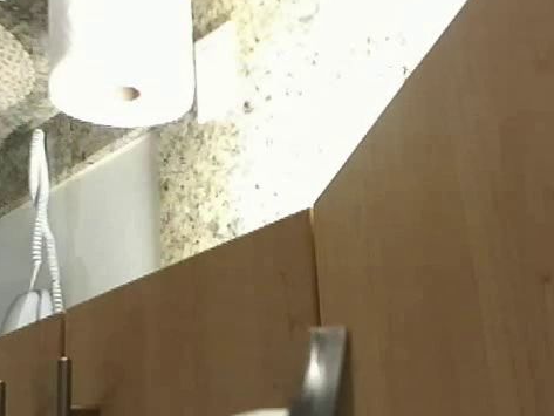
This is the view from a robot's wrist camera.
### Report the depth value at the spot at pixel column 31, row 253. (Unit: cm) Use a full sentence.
Looking through the camera, the spot at pixel column 31, row 253 is about 141.3 cm away.

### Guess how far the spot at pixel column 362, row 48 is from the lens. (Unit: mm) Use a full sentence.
The depth of the spot at pixel column 362, row 48 is 964 mm.

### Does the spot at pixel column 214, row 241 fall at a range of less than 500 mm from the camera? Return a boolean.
False

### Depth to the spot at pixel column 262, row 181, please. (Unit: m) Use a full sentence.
Along the camera's viewing axis, the spot at pixel column 262, row 181 is 1.043 m out.

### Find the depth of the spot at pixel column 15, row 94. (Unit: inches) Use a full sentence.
The distance between the lens and the spot at pixel column 15, row 94 is 53.5 in.

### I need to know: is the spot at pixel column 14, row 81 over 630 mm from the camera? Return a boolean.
True

